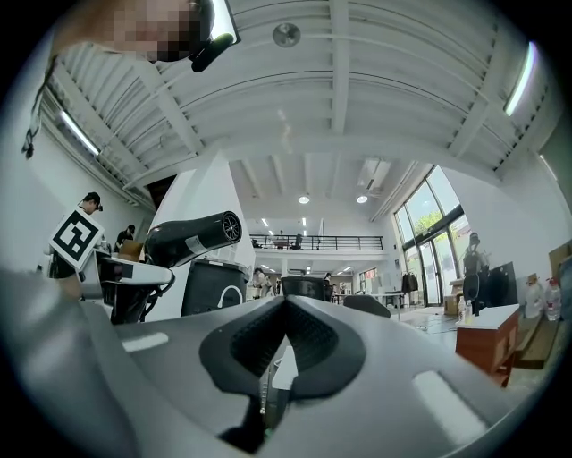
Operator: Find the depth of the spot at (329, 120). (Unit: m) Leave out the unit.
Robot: 1.305
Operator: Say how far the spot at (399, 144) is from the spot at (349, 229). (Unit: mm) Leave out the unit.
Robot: 6188
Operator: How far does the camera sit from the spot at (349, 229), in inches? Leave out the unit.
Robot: 271.8
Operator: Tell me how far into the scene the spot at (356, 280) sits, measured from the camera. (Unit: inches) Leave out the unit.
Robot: 273.0
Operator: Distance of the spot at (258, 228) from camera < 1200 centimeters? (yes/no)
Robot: Yes
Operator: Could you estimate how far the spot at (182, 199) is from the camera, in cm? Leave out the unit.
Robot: 116.7
